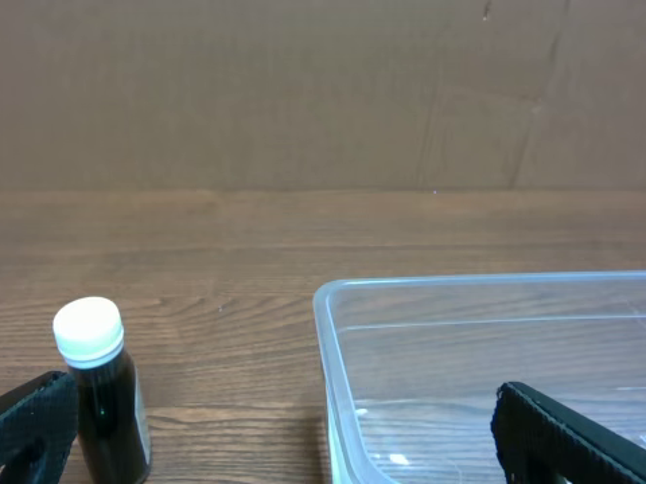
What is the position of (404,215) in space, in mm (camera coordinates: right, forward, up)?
(102, 566, 33)

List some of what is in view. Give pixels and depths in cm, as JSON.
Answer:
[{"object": "white cap", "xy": [89, 330], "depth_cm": 19.1}, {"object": "brown cardboard wall", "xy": [283, 93], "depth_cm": 55.0}]

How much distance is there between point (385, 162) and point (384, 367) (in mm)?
381

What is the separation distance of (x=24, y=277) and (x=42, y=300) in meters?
0.047

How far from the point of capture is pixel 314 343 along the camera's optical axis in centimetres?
35.2

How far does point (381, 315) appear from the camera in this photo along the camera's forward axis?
26.9 cm

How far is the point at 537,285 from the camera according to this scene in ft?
0.903

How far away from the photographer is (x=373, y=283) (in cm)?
25.8

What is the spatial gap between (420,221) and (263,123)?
0.237m

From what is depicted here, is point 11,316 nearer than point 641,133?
Yes

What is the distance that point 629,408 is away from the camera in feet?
1.058

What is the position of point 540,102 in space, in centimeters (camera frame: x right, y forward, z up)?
(28.7, 60.4, 18.5)

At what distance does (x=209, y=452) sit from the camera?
26.1 cm

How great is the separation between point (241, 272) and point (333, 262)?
96mm

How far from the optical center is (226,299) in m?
0.393

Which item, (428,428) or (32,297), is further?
(32,297)

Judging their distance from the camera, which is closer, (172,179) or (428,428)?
(428,428)

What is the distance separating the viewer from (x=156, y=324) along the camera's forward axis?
1.165 ft
